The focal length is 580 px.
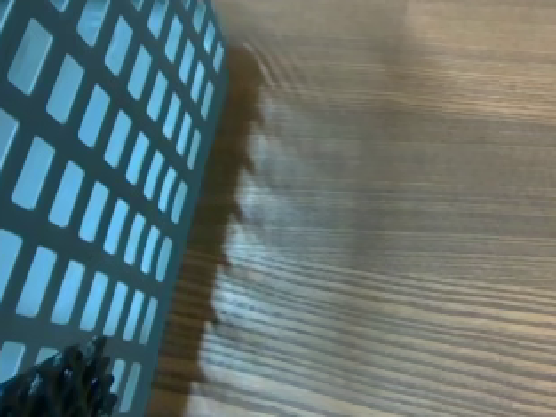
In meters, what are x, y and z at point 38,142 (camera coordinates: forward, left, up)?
(0.232, 0.087, 0.025)

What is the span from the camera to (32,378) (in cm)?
9.0

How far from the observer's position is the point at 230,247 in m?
0.413

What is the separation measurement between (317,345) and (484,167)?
163 mm

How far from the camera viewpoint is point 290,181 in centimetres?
41.7

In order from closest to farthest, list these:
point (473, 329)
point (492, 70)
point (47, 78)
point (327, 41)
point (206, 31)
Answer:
point (47, 78)
point (473, 329)
point (206, 31)
point (492, 70)
point (327, 41)

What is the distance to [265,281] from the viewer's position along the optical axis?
0.398 m

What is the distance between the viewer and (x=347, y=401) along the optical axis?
358 mm

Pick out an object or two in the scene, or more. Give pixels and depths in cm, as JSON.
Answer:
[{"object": "basket", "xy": [13, 160], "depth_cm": 22.1}]

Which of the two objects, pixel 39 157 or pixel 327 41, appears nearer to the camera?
pixel 39 157

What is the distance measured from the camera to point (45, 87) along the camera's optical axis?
23.1cm

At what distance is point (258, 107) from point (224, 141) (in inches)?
1.42

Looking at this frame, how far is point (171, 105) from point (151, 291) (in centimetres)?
10.9

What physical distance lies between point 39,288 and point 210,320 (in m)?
0.166

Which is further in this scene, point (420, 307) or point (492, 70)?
point (492, 70)

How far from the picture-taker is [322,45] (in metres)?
0.449

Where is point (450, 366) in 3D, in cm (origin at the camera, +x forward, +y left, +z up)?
(34.7, -10.6, -9.8)

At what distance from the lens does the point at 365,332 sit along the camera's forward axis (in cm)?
36.8
